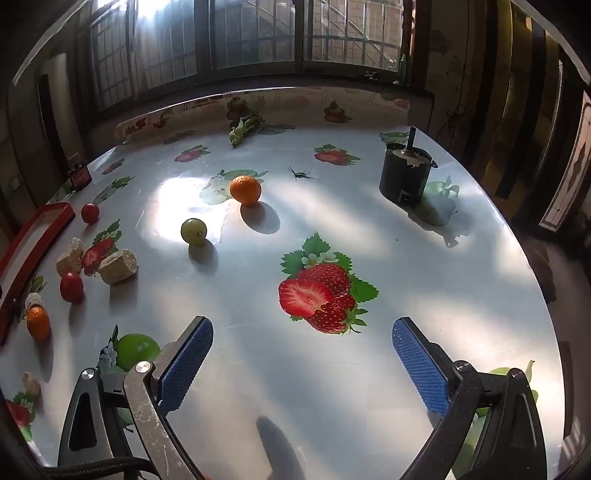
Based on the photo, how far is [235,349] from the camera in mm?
140

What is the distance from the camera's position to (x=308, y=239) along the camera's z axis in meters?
0.213

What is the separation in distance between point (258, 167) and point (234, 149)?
10.4 centimetres

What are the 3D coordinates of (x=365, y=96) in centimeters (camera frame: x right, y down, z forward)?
(17.1, -42.1, 48.2)

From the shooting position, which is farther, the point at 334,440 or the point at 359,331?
the point at 359,331

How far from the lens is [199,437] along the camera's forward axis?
0.311 feet

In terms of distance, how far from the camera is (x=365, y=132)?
0.467 meters

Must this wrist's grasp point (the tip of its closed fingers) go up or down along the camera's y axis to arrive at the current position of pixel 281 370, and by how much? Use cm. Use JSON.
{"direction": "down", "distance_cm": 3.7}

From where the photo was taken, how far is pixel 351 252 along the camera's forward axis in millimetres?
201

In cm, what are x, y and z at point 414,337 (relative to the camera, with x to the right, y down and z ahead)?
(4.9, 3.6, 8.5)

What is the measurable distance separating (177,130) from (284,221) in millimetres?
561

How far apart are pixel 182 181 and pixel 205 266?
19.0 cm

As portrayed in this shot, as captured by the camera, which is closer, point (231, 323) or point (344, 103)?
point (231, 323)

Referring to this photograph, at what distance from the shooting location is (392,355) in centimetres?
13.6

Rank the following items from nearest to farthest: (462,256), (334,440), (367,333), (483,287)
(334,440) < (367,333) < (483,287) < (462,256)

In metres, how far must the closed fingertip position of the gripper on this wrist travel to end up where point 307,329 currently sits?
0.027

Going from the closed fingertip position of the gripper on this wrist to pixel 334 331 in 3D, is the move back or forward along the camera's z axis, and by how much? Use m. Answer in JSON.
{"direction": "forward", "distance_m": 0.021}

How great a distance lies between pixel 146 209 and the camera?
25.3cm

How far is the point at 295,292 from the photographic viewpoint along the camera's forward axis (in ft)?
0.566

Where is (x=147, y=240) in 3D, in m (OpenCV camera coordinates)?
(-0.171, -0.016, 0.213)

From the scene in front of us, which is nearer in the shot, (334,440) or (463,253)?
(334,440)

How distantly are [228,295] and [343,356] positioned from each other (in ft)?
0.319

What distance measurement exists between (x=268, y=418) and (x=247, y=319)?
7.1 cm

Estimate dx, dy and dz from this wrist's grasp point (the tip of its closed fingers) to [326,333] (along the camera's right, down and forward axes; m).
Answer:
(0.016, 0.018, 0.020)

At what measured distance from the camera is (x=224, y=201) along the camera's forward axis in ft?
0.844

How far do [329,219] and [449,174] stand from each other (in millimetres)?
206

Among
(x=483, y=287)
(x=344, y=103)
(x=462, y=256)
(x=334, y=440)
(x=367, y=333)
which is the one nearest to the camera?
(x=334, y=440)
